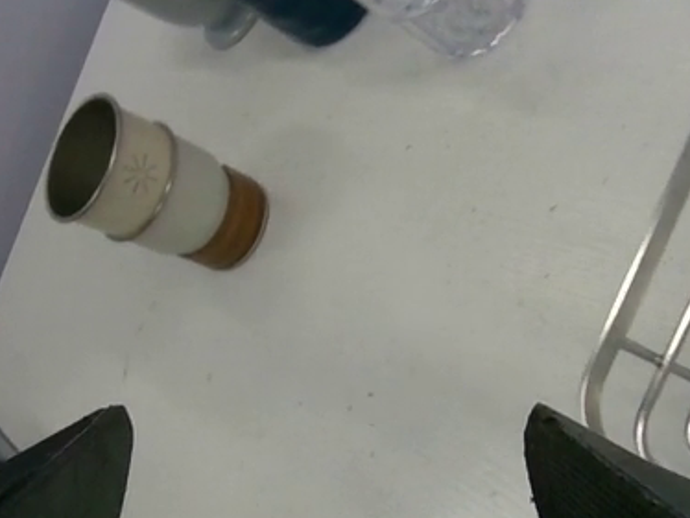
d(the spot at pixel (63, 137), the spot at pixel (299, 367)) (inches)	7.9
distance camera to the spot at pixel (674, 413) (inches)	11.4
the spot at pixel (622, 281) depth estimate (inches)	12.5
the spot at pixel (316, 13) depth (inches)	18.1
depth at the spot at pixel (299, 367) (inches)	16.7
